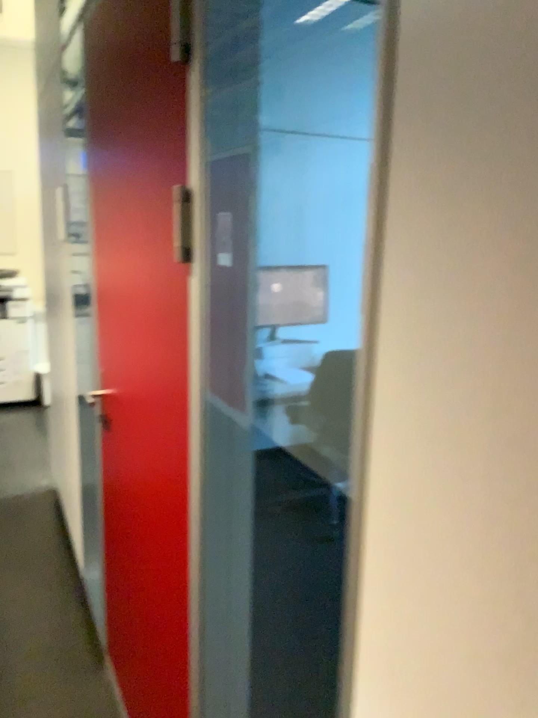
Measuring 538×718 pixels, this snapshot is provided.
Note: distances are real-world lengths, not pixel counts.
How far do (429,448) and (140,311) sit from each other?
3.39 ft

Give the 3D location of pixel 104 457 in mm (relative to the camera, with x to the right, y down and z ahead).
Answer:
(-553, 357, 2033)

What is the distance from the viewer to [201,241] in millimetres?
966

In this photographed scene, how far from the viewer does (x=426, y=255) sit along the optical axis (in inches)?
17.9

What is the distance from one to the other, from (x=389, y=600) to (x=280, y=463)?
0.53m

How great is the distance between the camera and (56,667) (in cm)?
214

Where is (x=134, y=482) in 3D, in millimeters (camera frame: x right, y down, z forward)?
(-362, 356, 1638)

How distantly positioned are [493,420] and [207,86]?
27.7 inches

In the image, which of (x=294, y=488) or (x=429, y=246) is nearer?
(x=429, y=246)

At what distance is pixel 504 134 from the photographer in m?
0.39

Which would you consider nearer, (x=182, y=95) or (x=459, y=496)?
(x=459, y=496)

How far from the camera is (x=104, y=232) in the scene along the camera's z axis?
171 centimetres

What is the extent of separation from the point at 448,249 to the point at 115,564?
1884 mm

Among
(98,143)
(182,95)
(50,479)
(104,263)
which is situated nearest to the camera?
(182,95)

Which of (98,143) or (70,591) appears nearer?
(98,143)

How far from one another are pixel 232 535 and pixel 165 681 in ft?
2.52

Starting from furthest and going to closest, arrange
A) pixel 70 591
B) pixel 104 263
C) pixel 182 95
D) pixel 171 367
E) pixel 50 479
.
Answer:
pixel 50 479
pixel 70 591
pixel 104 263
pixel 171 367
pixel 182 95

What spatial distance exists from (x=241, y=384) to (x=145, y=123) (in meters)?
0.62

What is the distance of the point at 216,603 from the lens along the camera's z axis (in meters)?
1.07

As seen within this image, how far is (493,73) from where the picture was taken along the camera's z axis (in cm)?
40

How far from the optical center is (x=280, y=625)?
3.64 feet

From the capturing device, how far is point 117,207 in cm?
150

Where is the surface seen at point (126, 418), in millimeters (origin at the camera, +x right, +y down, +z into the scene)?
(-392, 185, 1669)
